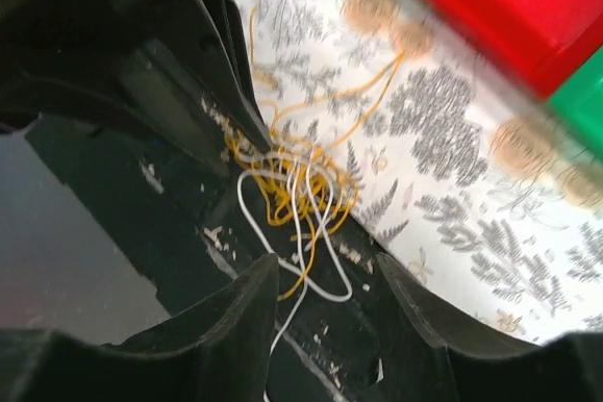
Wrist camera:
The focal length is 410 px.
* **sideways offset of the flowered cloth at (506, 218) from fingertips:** 11cm to the right
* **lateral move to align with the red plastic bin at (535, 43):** 11cm to the right
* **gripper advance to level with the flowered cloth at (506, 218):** 8cm
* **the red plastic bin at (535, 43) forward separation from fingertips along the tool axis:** 13cm
